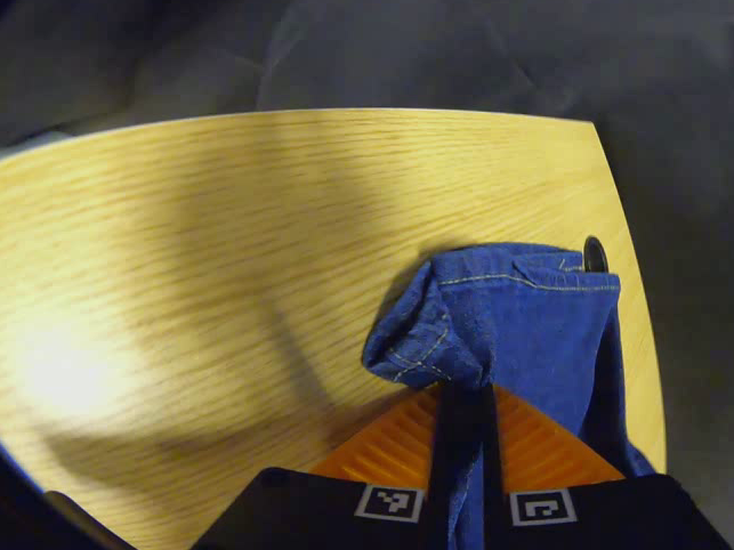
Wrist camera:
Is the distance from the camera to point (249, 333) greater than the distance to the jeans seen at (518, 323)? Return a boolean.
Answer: false
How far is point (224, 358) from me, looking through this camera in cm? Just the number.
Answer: 10.4
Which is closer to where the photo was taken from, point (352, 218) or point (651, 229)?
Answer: point (352, 218)
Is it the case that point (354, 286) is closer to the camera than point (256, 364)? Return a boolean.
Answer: false
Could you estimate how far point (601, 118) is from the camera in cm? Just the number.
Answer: 30.0
